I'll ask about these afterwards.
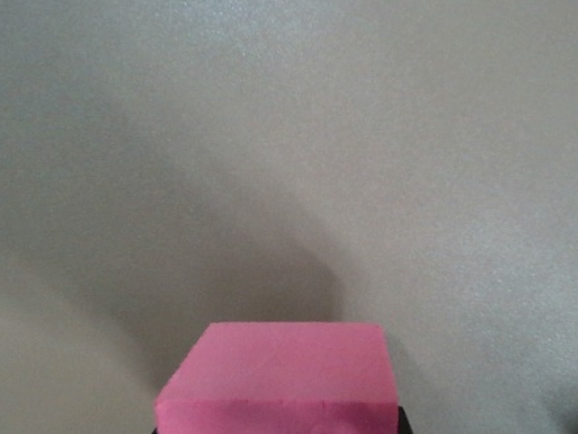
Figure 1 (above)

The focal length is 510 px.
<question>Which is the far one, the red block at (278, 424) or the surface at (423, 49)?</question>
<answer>surface at (423, 49)</answer>
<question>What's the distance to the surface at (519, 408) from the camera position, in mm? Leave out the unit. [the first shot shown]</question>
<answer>197</answer>
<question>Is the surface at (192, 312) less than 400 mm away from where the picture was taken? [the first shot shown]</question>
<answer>Yes</answer>
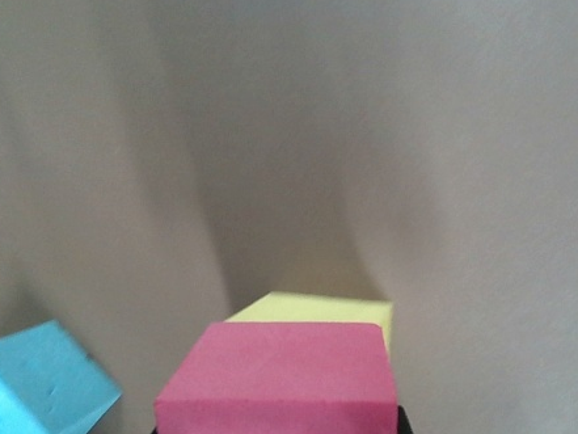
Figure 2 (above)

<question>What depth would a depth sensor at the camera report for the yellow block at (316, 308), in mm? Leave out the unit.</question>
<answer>244</answer>
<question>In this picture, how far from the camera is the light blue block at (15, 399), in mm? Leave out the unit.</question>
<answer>252</answer>
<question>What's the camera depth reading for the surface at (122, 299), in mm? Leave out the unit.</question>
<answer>293</answer>
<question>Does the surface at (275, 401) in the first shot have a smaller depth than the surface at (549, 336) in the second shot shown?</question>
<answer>Yes</answer>
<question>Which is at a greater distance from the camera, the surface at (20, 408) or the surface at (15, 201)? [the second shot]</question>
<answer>surface at (15, 201)</answer>
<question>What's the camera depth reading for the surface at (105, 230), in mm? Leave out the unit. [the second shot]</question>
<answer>293</answer>
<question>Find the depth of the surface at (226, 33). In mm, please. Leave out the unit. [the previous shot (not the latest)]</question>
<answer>190</answer>
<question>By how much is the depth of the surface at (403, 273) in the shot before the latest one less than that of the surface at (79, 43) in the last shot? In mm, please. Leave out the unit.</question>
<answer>94</answer>
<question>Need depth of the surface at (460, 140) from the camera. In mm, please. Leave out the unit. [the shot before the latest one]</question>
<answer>187</answer>
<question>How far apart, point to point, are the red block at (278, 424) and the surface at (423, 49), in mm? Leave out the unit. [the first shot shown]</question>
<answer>138</answer>
